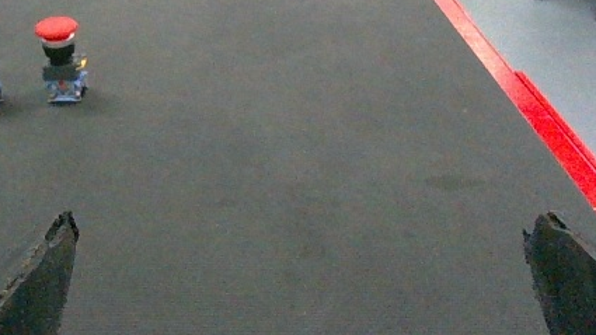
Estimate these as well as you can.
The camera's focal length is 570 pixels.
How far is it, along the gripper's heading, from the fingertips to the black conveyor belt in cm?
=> Roughly 29.0 centimeters ahead of the tips.
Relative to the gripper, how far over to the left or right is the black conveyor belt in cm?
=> It's 3.1 centimeters right.
